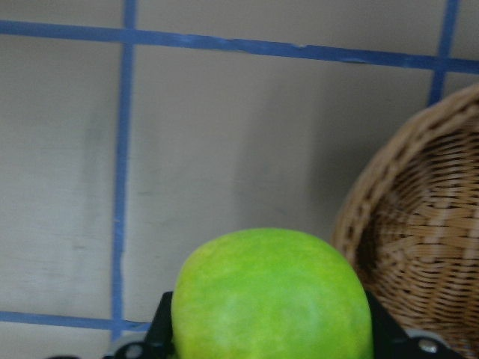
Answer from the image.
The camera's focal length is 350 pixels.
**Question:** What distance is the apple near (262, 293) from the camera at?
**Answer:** 0.15 metres

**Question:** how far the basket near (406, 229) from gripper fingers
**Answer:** 0.16 metres

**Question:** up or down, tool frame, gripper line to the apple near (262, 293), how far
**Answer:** up 0.01 metres

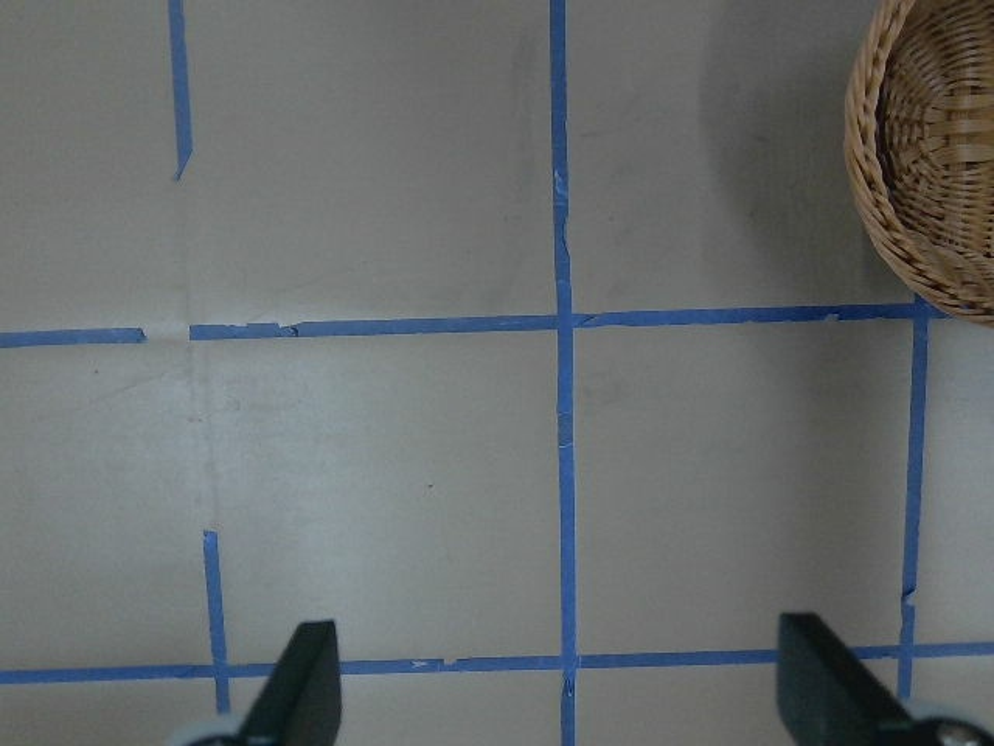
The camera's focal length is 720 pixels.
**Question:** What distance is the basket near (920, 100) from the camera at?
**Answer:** 0.45 metres

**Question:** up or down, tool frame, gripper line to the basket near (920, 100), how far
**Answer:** up 0.20 metres

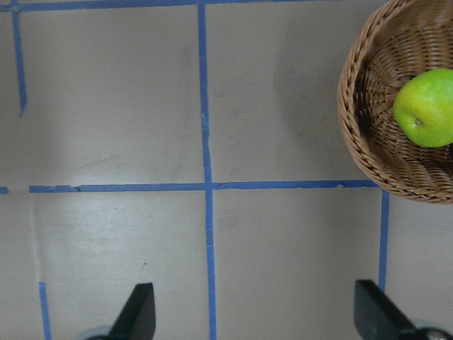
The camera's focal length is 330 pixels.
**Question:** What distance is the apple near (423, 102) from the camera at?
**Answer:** 0.34 metres

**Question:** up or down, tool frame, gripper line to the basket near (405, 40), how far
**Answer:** up 0.19 metres

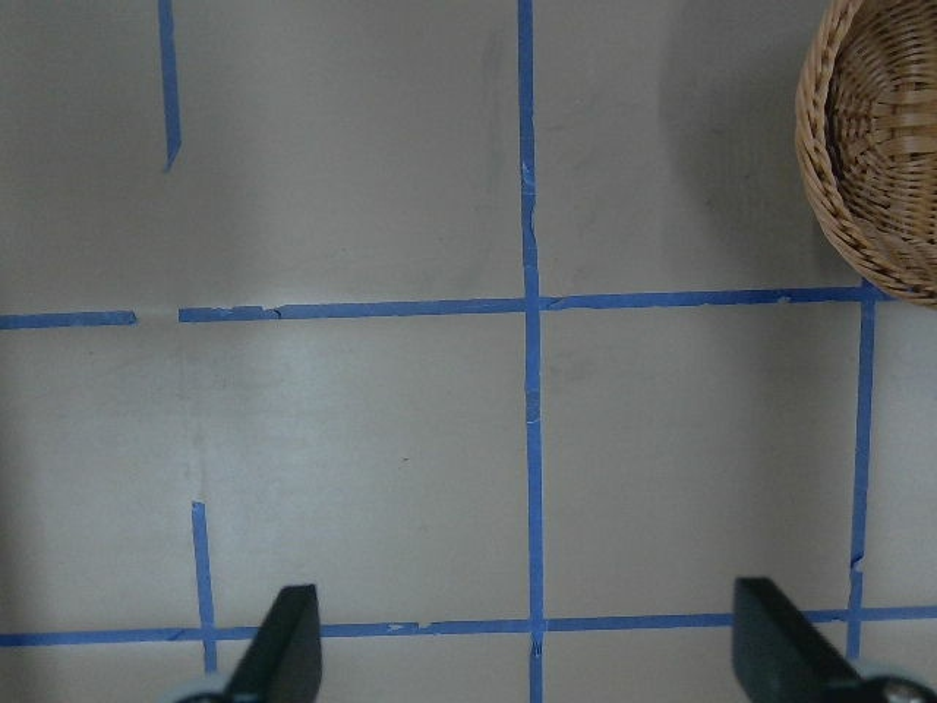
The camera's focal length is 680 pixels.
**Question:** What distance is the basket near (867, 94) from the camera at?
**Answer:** 0.45 metres

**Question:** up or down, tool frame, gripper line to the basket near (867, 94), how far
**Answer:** up 0.20 metres

